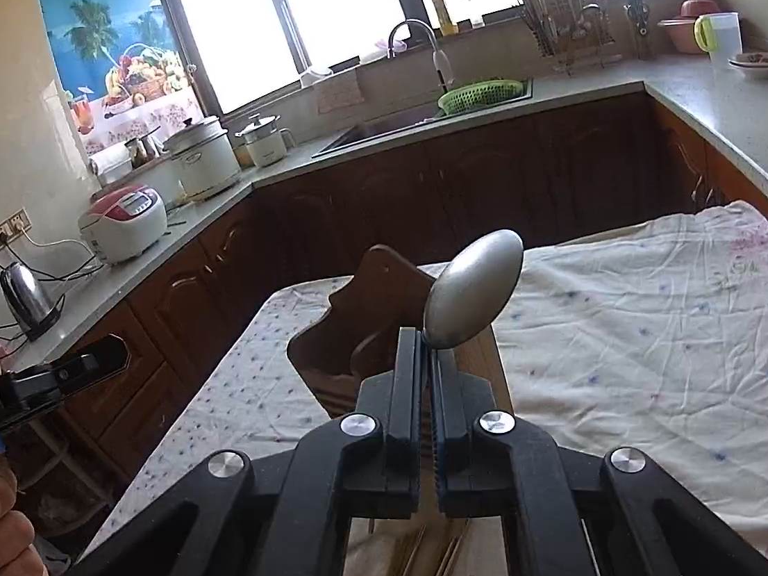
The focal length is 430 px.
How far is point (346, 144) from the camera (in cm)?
153.3
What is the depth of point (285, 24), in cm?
195.0
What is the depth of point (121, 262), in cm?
119.7
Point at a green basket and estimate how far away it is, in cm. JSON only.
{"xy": [488, 92], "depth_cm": 130.2}
